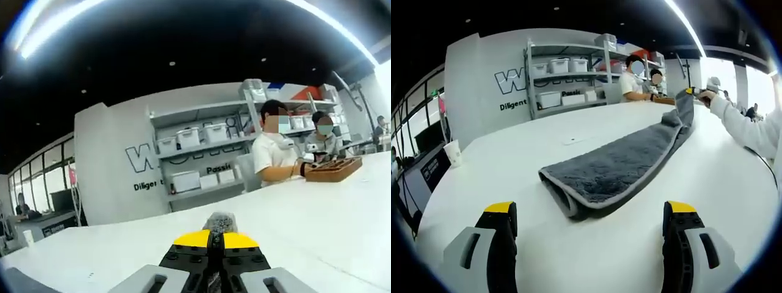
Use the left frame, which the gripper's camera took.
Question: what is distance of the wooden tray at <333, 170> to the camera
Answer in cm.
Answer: approximately 52.7 centimetres

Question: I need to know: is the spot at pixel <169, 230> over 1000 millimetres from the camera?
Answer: no

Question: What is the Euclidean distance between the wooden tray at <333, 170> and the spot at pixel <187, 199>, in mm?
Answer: approximately 2166 millimetres

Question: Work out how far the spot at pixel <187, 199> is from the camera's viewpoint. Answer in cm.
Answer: approximately 236.9 centimetres

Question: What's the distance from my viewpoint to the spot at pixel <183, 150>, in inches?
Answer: approximately 77.9 inches

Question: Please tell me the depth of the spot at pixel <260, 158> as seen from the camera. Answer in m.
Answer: approximately 1.038 metres

